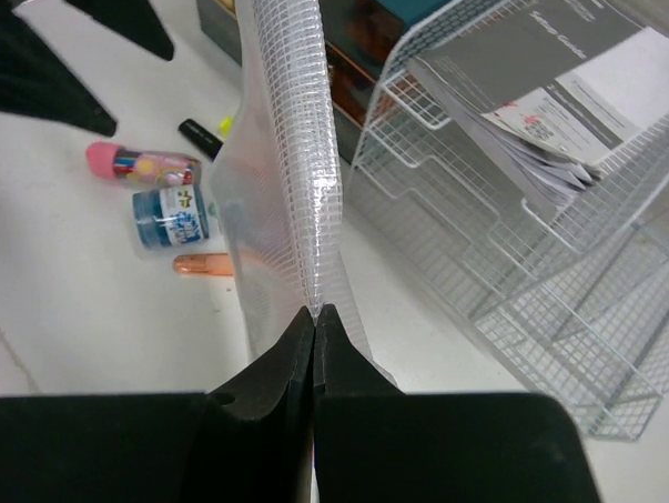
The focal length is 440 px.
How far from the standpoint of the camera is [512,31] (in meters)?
0.42

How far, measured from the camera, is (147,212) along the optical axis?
1.513 ft

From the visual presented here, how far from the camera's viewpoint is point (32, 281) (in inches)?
18.59

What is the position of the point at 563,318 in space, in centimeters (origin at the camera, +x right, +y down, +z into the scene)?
(28.3, 8.3, 53.8)

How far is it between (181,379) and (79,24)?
1.747ft

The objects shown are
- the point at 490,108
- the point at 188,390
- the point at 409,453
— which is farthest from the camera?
the point at 188,390

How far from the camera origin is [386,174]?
0.50 m

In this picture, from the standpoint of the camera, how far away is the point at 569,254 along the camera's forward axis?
34.8 centimetres

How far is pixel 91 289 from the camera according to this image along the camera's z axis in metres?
0.48

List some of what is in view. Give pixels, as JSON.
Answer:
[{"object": "mesh pouch", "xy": [283, 156]}]

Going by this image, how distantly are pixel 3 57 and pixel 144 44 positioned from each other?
103 millimetres

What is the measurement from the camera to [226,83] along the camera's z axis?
618mm

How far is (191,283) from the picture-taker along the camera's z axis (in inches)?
19.50

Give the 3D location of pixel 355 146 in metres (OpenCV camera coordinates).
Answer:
(0.026, -0.131, 0.548)

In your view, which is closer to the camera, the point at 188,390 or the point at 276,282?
the point at 276,282

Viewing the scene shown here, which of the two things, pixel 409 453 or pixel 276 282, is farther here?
pixel 276 282

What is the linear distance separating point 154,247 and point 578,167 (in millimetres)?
421

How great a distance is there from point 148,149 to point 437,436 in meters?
0.60
